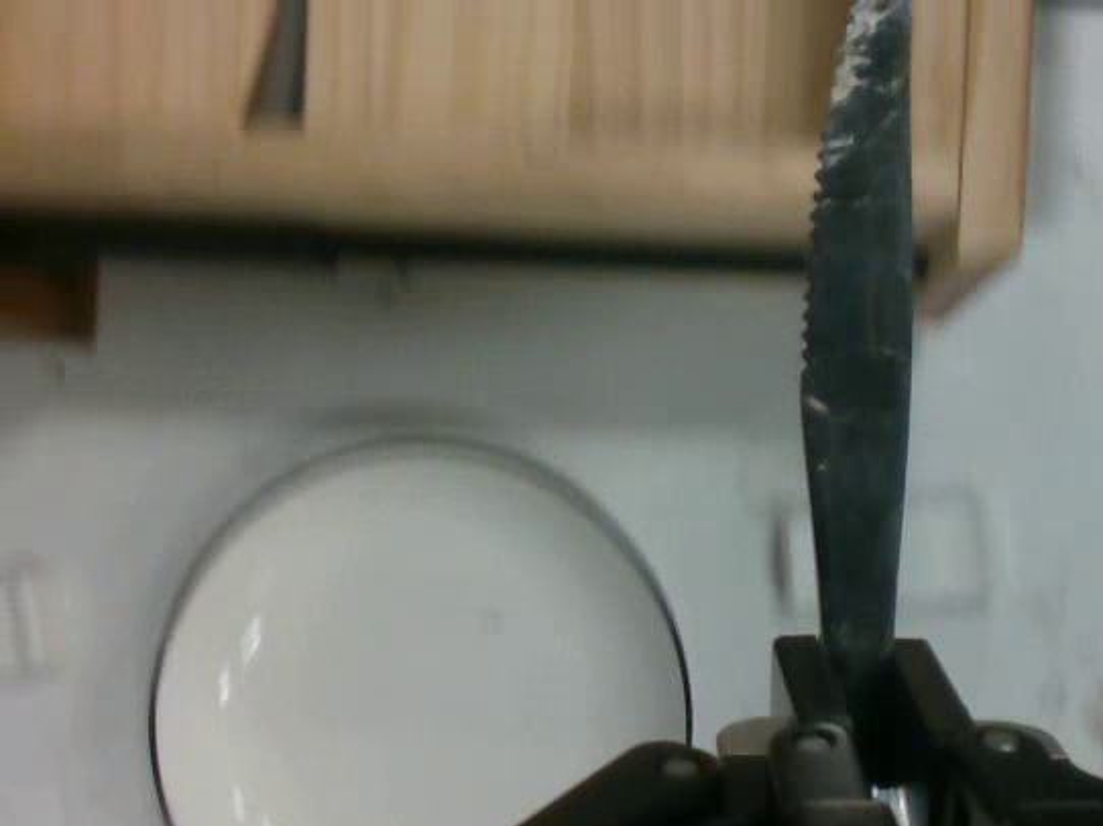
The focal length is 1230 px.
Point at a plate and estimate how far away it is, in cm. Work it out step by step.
Position in the image: (410, 690)
Endpoints: (165, 812), (616, 525)
Size in pixels = √((616 − 165)² + (812 − 525)²) = 535 px
Physical size ≈ 17.6 cm
Depth = focal length × physical size ÷ size in pixels = 1230 × 17.6 ÷ 535 = 40.5 cm
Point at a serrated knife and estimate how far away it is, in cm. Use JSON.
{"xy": [859, 385], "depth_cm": 16.7}
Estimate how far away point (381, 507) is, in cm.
41.9
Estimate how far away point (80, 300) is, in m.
0.437
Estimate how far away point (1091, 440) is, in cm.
42.1
